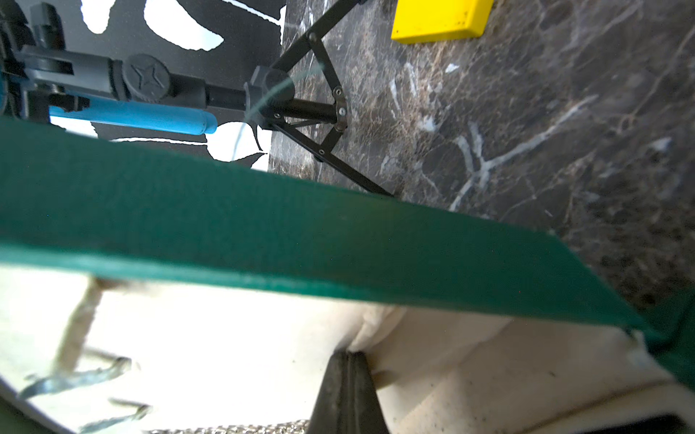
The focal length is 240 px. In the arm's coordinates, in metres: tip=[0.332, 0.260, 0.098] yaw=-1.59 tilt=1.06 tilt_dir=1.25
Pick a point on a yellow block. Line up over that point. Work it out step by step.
Yellow block: pixel (440, 18)
Where the gripper would land: (479, 302)
Offset right in the picture ≈ -0.031 m
Offset up in the picture ≈ 0.144 m
Picture right, in the arm's axes = (cos(yaw), sin(yaw)) = (cos(-1.59), sin(-1.59)) = (-0.019, -1.000)
Picture up, in the arm's axes = (-sin(yaw), cos(yaw)) = (1.000, -0.019)
Move = offset right * picture right + offset up * picture up = -0.031 * (-0.019, -1.000) + 0.144 * (1.000, -0.019) = (0.145, 0.028) m
New position = tip + move = (0.332, 0.260) + (0.145, 0.028) = (0.477, 0.288) m
Distance to move = sqrt(0.145^2 + 0.028^2) = 0.148 m
Already lined up (within 0.02 m)? 0.148 >= 0.02, so no
